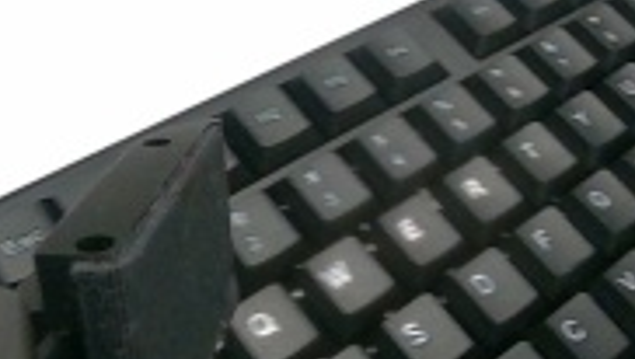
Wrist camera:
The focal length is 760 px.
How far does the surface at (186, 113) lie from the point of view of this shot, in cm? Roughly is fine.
17 cm.

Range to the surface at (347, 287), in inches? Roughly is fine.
6 in.

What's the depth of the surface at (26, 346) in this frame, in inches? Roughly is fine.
3 in.

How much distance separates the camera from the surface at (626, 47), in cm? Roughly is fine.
20 cm.

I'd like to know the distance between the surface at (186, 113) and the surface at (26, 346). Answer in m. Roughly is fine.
0.10 m.

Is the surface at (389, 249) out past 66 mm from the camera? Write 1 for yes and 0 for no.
1

